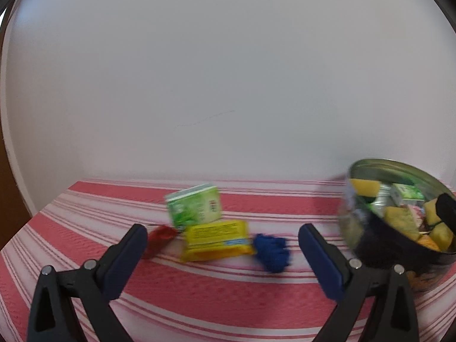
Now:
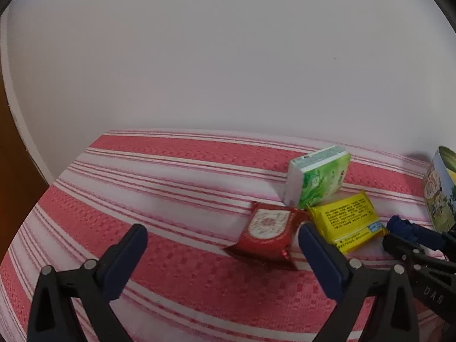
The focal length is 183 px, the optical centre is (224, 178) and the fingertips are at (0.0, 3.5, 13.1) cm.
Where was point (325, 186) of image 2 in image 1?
[194, 212]
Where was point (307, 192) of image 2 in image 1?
[174, 216]
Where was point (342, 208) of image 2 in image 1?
[209, 228]
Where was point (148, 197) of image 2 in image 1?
[113, 226]
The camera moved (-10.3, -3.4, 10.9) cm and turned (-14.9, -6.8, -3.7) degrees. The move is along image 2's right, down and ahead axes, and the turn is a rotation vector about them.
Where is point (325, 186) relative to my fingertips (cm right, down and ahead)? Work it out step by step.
In image 1: (194, 212)
Lens distortion: too large to triangulate
Depth by eye: about 19.3 cm
Right of the camera: about 11.9 cm
Down from the camera: about 1.0 cm
Offset = (right, down, depth) - fingertips = (11.9, 1.0, 19.3) - (0.0, 3.5, 13.1) = (11.9, -2.5, 6.2) cm
Would the fingertips close on that exact spot? no
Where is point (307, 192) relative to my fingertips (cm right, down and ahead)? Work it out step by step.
In image 1: (174, 216)
Lens distortion: too large to triangulate
Depth by eye: about 18.4 cm
Right of the camera: about 9.0 cm
Down from the camera: about 1.6 cm
Offset = (right, down, depth) - fingertips = (9.0, 1.6, 18.4) - (0.0, 3.5, 13.1) = (9.0, -1.9, 5.3) cm
Would the fingertips close on that exact spot? no
